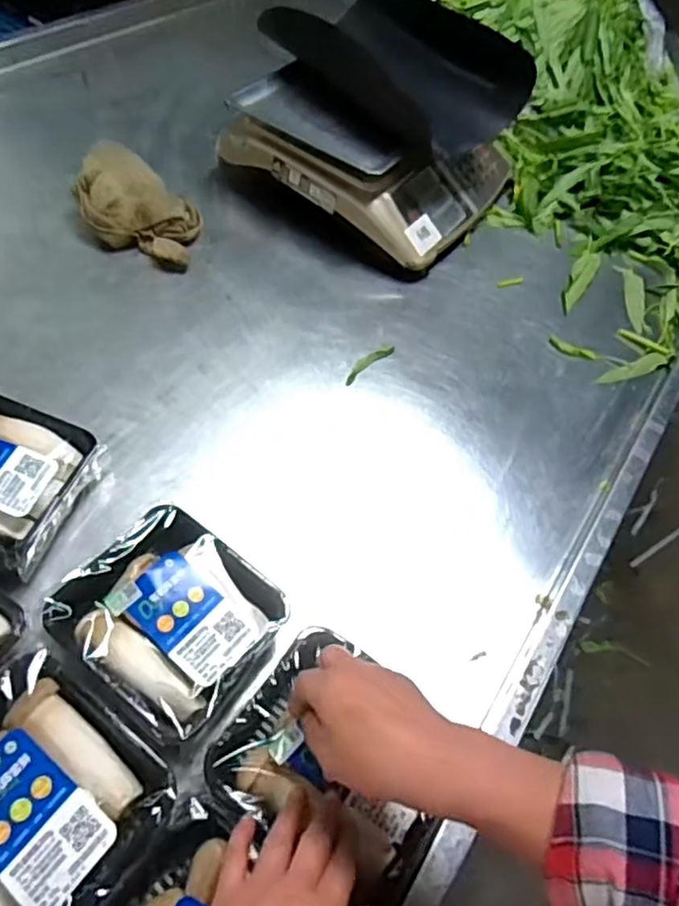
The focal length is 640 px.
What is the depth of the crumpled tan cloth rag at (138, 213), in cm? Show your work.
Opposite edges: (81, 163), (189, 261)
Real size ~ 18.4 cm
Apparent size = sqrt((189 - 81)**2 + (261 - 163)**2) = 146 px
Distance from the camera = focal length * real size / apparent size = 640 * 18.4 / 146 = 80.7 cm
